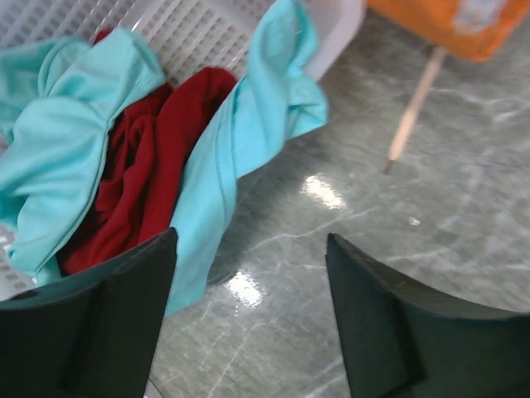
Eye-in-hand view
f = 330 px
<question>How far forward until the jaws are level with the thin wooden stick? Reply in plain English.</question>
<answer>That'd be 8.1 inches.</answer>
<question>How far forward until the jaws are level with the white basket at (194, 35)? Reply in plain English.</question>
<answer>That'd be 10.5 inches.</answer>
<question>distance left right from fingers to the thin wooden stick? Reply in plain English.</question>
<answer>About 6.3 inches right.</answer>
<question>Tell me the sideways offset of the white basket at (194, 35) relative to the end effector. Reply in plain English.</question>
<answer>Best guess: 2.8 inches left.</answer>
